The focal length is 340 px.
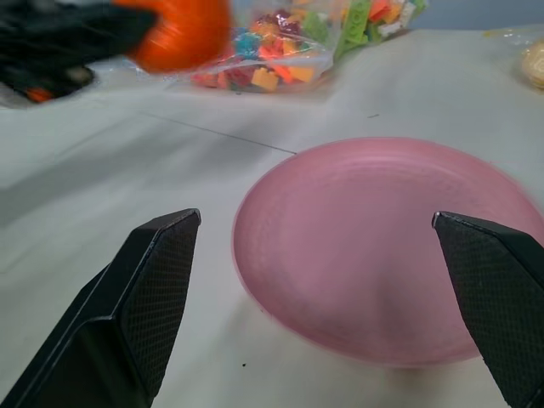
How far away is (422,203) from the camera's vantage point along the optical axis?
0.829 feet

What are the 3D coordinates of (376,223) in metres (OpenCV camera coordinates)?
(0.080, 0.015, 0.246)

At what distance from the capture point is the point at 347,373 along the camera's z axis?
0.17 m

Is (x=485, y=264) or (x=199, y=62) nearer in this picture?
(x=485, y=264)

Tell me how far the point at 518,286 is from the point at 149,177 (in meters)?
0.35

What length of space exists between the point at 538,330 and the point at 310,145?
303 mm

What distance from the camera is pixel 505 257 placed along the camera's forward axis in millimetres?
71

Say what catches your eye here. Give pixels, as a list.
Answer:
- plate (382, 246)

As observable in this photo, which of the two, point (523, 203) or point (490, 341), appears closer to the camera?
point (490, 341)

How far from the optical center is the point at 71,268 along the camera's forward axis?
27.1cm

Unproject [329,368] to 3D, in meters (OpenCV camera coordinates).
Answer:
(0.033, 0.086, 0.174)

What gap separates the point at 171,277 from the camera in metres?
0.08

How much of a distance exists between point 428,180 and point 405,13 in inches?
15.72

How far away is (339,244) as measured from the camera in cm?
23.7

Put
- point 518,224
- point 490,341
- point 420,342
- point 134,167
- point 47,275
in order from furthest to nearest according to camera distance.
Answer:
point 134,167, point 47,275, point 518,224, point 420,342, point 490,341

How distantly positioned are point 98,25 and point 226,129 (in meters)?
0.25

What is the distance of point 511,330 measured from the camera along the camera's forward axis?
6.9 cm

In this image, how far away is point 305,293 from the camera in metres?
0.21
